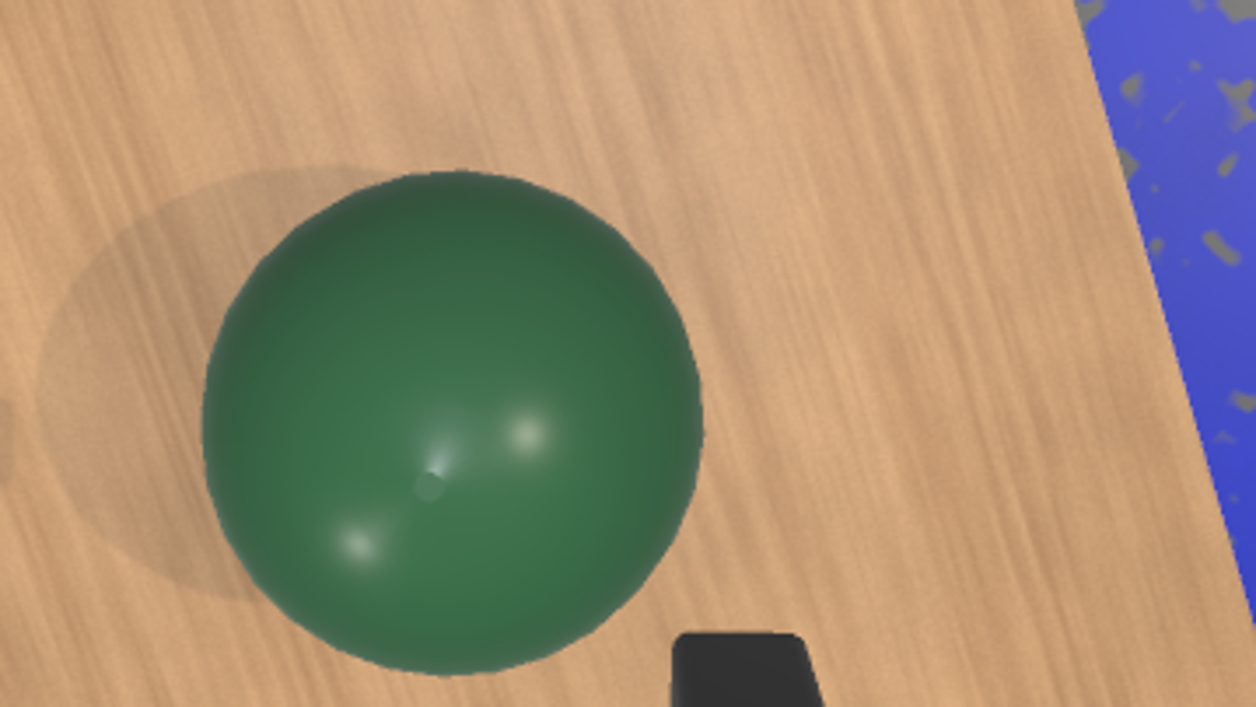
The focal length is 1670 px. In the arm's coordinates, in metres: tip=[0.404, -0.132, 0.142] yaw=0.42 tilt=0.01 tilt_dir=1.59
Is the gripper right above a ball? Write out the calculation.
Ball: pixel (453, 425)
Where the gripper would land: (319, 447)
Error right in the picture ≈ 0.016 m
Error up in the picture ≈ 0.004 m
Picture right, in the arm's axes = (cos(yaw), sin(yaw)) = (cos(0.42), sin(0.42)) = (0.913, 0.408)
Picture up, in the arm's axes = (-sin(yaw), cos(yaw)) = (-0.408, 0.913)
Move = error right × picture right + error up × picture up = 0.016 × (0.913, 0.408) + 0.004 × (-0.408, 0.913) = (0.013, 0.010) m
Goal = tip + move = (0.404, -0.132) + (0.013, 0.010) = (0.417, -0.122) m
Length of the move = √(0.013² + 0.010²) = 0.016 m
Lined up (within 0.02 m)? 0.016 < 0.02, so yes
